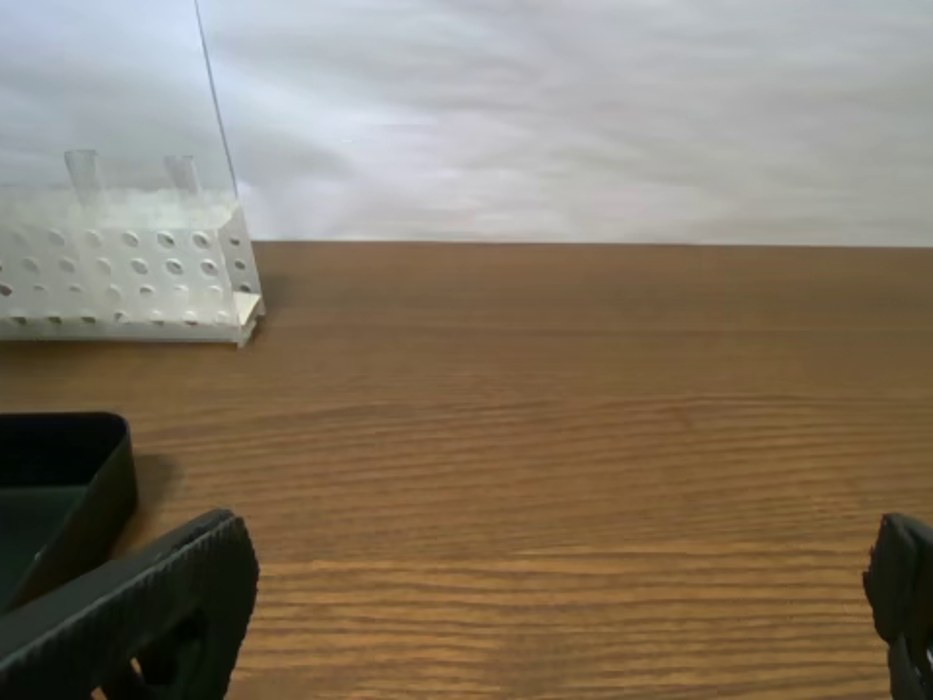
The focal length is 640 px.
(1) After a 7 cm push forward along its pointing axis, is the end effector still shy of the tray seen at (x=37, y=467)? Return a boolean.
Solution: True
(2) By how much, and which way, is the tray off to the side of the gripper? Measure in centimetres. A rough figure will do. Number only. Positive means right.
Solution: -27
